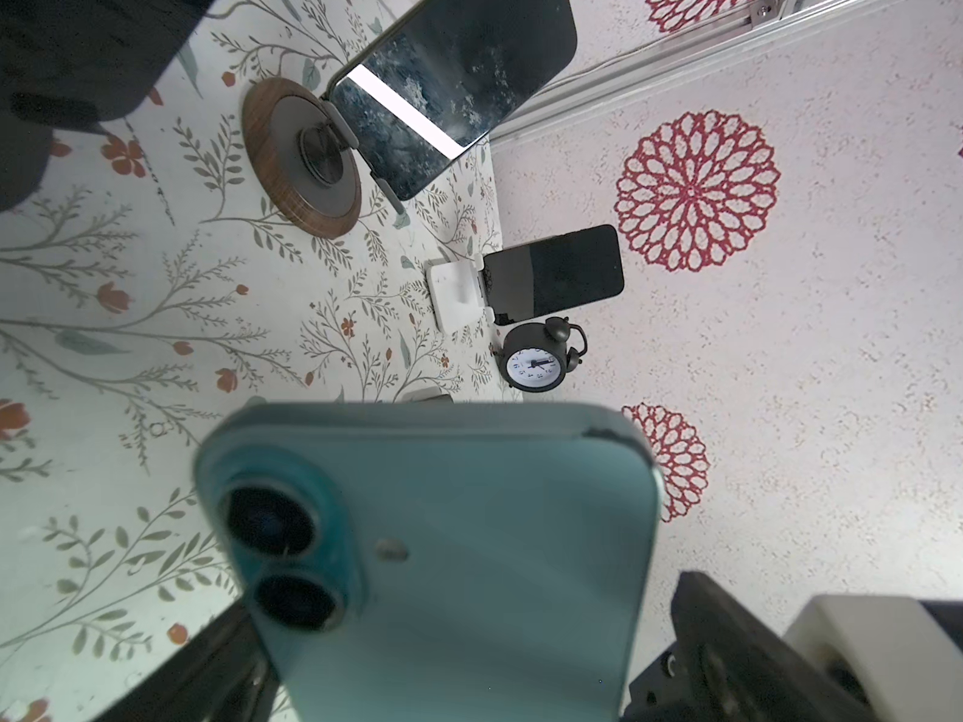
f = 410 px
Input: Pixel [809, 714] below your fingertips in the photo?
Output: Yep
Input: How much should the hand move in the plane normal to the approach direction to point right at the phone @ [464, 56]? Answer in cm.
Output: 1.0 cm to the left / 12.8 cm up
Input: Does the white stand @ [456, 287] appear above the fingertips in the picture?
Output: Yep
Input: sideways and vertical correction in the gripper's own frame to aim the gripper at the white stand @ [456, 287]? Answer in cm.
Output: 3.0 cm to the left / 4.4 cm down
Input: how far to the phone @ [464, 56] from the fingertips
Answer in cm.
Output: 25.1 cm
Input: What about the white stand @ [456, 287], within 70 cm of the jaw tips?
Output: Yep
